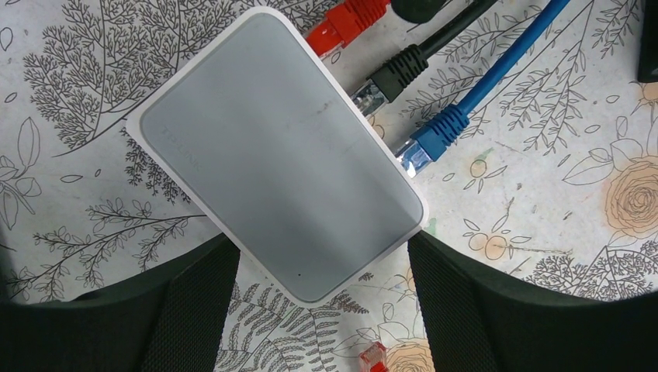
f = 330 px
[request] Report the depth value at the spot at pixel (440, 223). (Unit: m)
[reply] 0.159 metres from the camera.
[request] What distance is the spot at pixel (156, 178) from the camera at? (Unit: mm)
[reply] I'd say 144 millimetres.
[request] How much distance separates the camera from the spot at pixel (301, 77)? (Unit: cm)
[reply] The spot at pixel (301, 77) sits about 11.7 centimetres away.
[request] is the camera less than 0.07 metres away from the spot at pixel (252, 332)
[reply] Nope.
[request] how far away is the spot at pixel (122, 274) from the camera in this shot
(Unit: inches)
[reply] The camera is 6.0 inches from the spot at pixel (122, 274).
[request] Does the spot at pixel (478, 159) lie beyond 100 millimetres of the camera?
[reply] Yep.
